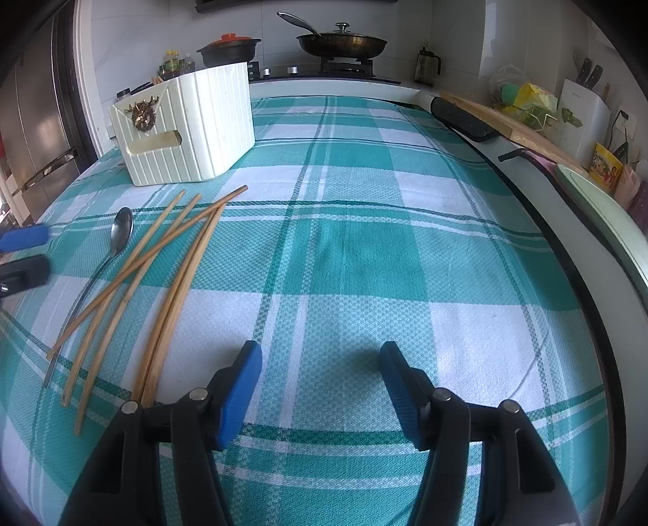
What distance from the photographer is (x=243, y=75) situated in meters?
0.21

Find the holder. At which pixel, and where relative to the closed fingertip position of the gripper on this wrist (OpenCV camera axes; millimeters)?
(190, 130), offset (-128, -184, 60)

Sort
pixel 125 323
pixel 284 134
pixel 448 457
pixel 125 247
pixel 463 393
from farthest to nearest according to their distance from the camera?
pixel 284 134 → pixel 125 247 → pixel 125 323 → pixel 463 393 → pixel 448 457

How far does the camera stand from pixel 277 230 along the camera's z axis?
0.599 feet

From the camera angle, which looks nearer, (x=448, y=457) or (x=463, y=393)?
(x=448, y=457)

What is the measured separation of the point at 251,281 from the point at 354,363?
80mm

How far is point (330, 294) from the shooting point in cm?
14.5

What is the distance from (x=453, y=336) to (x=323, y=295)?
3.17 inches

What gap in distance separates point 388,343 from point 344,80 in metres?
0.68

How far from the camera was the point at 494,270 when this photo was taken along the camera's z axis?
0.16m

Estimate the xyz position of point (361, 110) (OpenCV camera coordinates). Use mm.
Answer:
(90, -364, 442)

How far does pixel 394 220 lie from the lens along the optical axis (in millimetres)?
190

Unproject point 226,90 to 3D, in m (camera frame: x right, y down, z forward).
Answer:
(-0.099, -0.202, 0.195)

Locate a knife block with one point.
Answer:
(583, 109)

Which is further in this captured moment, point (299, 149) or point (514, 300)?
point (299, 149)

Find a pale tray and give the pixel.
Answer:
[600,211]

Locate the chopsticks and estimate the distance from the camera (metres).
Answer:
[142, 268], 0.156 metres

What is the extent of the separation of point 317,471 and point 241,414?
0.144ft

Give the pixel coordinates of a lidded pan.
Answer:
[340, 43]

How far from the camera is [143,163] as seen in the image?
222 mm

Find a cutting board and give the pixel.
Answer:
(510, 126)

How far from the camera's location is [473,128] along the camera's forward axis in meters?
0.29

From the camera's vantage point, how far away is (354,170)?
0.25 m
